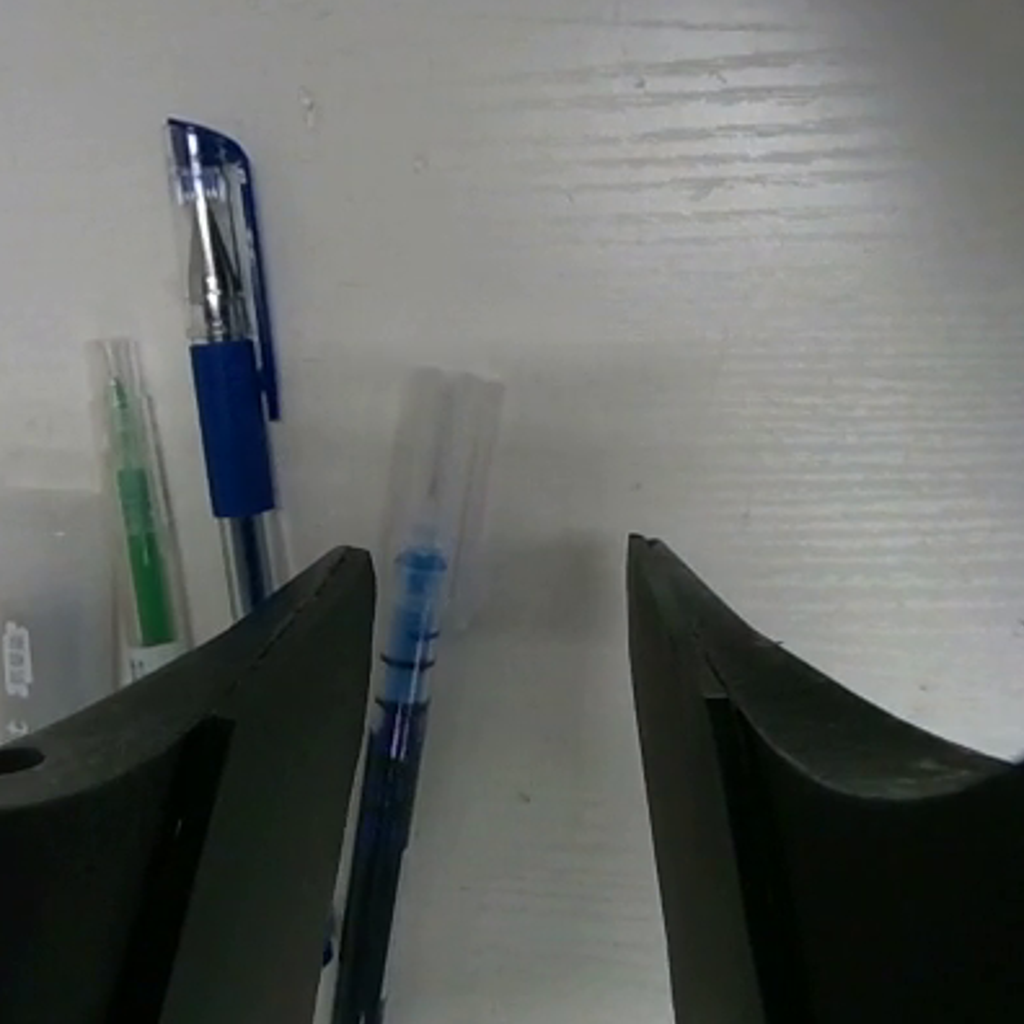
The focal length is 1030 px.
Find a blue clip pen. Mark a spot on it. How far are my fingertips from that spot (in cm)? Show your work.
Where the fingertips would meet: pixel (499, 564), depth ≈ 14.9 cm
Blue clip pen: pixel (234, 358), depth ≈ 17.1 cm
Forward = object depth - fingertip depth = 17.1 - 14.9 = 2.2 cm
Right of the fingertips ≈ -4.5 cm
Down from the fingertips ≈ -3.1 cm
Total distance = √(forward² + right² + down²) = √(2.2² + (-4.5)² + (-3.1)²) = 5.9 cm
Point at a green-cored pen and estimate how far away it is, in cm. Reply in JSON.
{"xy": [130, 435], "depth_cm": 18.1}
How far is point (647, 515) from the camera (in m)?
0.174
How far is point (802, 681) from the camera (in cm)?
9.2
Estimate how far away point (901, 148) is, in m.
0.162
